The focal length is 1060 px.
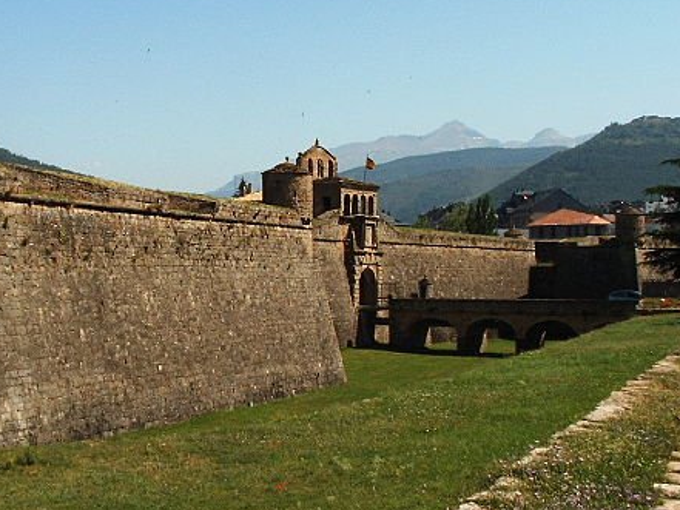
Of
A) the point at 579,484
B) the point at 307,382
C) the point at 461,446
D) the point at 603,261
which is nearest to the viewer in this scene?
the point at 579,484

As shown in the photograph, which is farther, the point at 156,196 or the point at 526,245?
the point at 526,245

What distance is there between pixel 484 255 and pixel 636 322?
26.0 metres

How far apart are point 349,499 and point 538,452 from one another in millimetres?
2228

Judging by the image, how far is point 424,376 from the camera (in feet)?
123

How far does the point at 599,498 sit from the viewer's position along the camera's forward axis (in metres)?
8.71

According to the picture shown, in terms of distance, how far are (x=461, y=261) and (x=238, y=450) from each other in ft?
152

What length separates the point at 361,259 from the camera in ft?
165

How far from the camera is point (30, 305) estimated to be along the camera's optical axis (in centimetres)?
2069

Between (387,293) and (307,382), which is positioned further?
(387,293)

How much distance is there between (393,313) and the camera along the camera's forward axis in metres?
51.6

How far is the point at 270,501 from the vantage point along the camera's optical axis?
34.5ft

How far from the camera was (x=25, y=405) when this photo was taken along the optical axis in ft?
65.5

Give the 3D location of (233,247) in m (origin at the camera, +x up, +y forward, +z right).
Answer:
(0.22, 30.20, -3.04)

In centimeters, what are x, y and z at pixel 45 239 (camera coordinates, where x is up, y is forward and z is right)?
(32, 2157, -607)

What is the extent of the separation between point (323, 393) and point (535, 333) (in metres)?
20.6

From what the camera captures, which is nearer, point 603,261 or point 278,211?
point 278,211

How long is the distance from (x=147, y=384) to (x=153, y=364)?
1.85ft

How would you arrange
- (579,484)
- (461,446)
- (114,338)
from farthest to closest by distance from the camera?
1. (114,338)
2. (461,446)
3. (579,484)

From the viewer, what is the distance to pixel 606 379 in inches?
697

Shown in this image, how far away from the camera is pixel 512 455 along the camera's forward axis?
11.3 m

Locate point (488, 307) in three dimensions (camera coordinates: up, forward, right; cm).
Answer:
(-245, 5028, 688)

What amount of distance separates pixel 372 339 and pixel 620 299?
39.7ft
